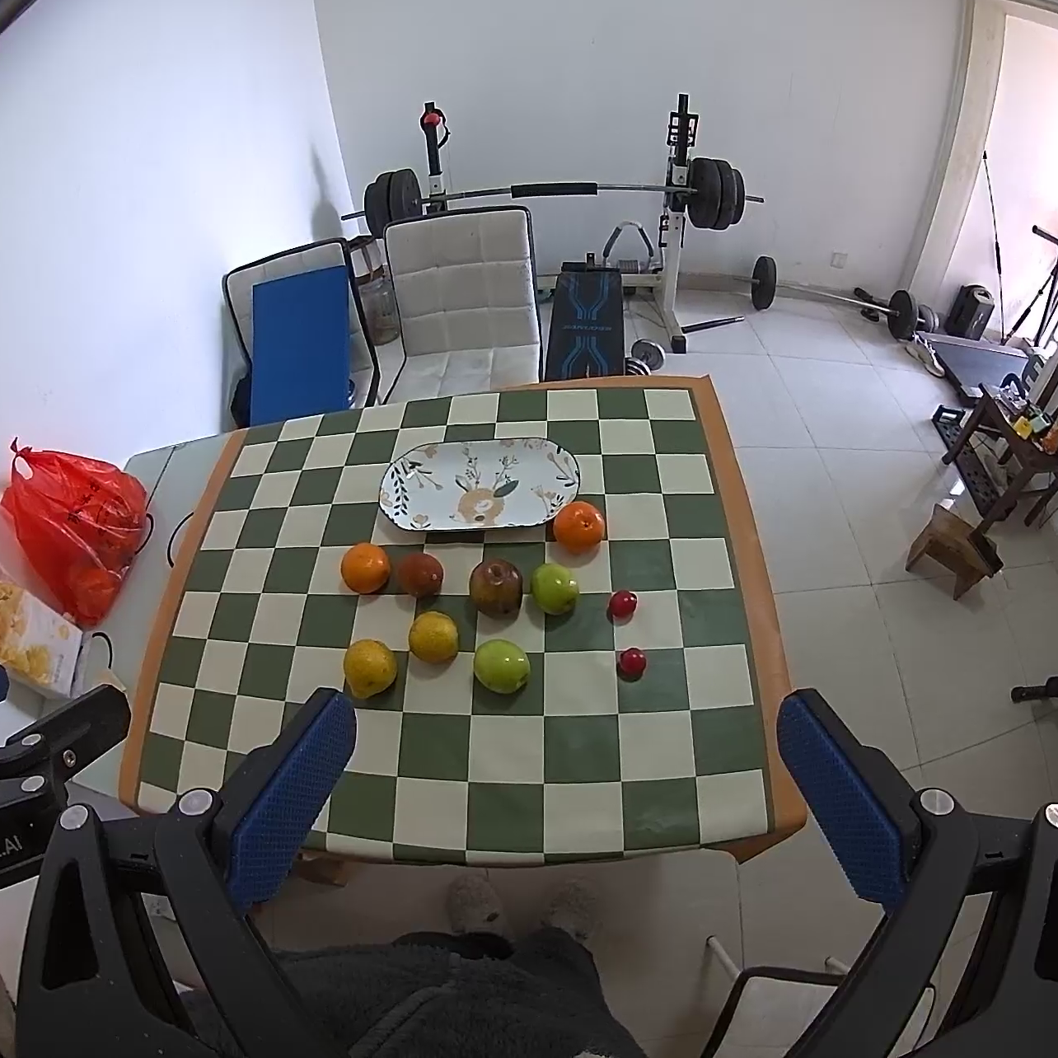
1. Determine the length of the oval patterned plate. No need to be exact.
28 cm
